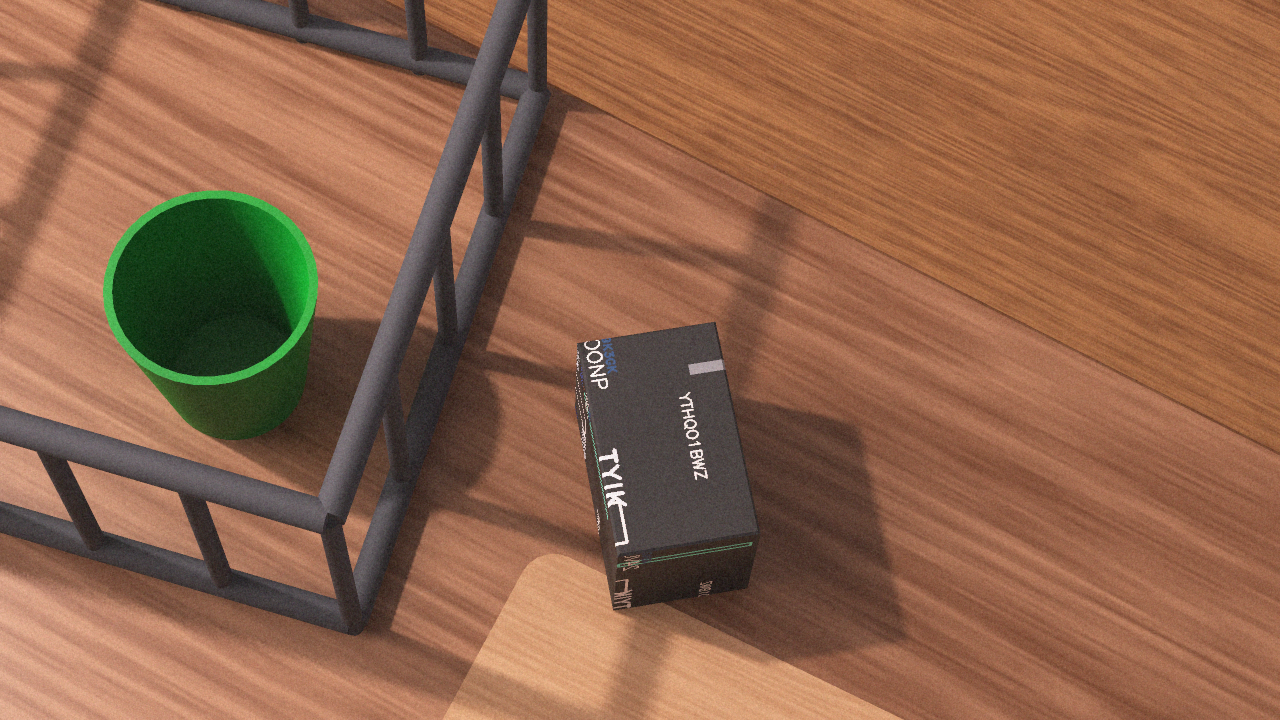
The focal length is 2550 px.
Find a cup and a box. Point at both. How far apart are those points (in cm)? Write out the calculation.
Cup: pixel (216, 309), depth: about 91.1 cm
Box: pixel (665, 465), depth: about 83.9 cm
Difference across the image: about 16.8 cm
Depth difference = 91.1 - 83.9 = 7.2 cm
Distance = sqrt(difference across the image^2 + depth difference^2) = sqrt(16.8^2 + 7.2^2) = 18.3 cm
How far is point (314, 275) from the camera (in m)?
0.84
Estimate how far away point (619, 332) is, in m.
0.92
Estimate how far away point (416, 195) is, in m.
0.94
